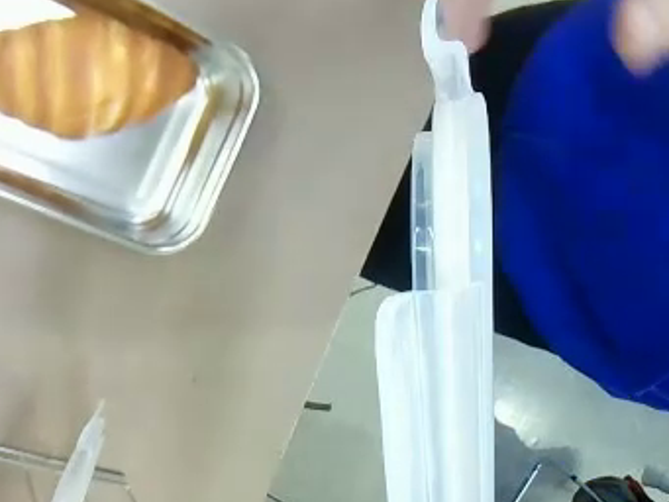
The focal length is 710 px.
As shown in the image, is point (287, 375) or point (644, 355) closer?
point (644, 355)

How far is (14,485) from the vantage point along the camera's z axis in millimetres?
422

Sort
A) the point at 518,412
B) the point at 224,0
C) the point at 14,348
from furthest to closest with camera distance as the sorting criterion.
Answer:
the point at 518,412 → the point at 224,0 → the point at 14,348

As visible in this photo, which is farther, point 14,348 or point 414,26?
point 414,26

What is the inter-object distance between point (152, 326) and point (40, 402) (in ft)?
0.295

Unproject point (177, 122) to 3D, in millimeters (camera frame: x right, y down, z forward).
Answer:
(-100, -83, 444)

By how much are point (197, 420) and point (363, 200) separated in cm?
20.1

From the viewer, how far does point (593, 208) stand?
0.475 meters

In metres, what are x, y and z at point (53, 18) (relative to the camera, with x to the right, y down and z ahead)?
(-0.167, -0.141, 0.387)

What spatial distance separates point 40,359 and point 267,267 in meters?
0.168

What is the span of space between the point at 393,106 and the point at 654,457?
2.591 metres

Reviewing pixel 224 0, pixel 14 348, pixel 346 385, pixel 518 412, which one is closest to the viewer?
pixel 14 348

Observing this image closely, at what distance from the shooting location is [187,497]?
0.495m

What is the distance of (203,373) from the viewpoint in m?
0.486

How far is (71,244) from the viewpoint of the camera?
0.423 m

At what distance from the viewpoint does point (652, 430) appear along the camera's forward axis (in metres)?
2.538

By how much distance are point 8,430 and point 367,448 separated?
4.568 feet

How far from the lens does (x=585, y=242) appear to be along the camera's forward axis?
48.5cm

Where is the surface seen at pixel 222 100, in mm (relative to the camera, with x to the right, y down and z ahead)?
(-73, -99, 456)

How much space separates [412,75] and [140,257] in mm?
243

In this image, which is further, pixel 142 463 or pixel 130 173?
pixel 142 463

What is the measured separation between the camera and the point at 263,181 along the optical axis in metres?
0.484

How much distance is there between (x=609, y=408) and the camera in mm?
2341
